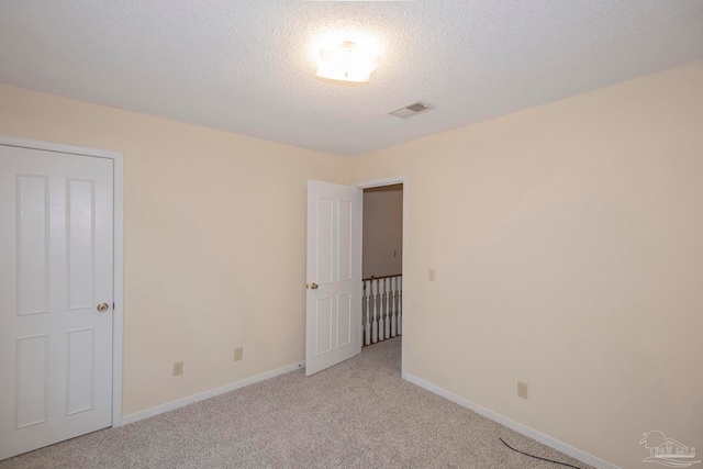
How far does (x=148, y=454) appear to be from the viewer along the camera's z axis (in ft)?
6.91

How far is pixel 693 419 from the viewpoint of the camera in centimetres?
170

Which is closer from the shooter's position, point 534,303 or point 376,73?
point 376,73

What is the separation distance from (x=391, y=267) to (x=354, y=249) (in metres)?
2.21

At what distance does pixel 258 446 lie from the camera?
2195mm

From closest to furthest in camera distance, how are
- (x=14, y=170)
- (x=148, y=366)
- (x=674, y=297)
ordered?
(x=674, y=297) → (x=14, y=170) → (x=148, y=366)

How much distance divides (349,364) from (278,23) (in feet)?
10.7

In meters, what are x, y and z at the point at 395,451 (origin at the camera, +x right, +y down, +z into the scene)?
(0.30, 1.47, 2.14)

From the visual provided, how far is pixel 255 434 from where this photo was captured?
2.32m

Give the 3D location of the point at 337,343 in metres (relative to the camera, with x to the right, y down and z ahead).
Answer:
(-0.16, 1.24, 3.60)

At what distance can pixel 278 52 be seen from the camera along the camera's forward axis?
160cm

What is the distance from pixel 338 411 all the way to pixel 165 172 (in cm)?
245

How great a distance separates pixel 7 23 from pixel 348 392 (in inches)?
127

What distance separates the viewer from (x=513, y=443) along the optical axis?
2.25m

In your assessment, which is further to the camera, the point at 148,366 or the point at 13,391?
the point at 148,366

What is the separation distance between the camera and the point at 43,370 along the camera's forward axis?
2.16 meters

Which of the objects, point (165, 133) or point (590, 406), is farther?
point (165, 133)

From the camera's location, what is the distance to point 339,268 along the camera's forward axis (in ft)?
11.9

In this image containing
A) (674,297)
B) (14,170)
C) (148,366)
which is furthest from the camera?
(148,366)

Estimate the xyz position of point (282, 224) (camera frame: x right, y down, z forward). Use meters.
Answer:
(-0.73, -0.11, 3.37)

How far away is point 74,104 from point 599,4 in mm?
3113

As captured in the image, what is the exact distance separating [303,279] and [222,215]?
3.74 feet

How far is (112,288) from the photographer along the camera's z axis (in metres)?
2.39
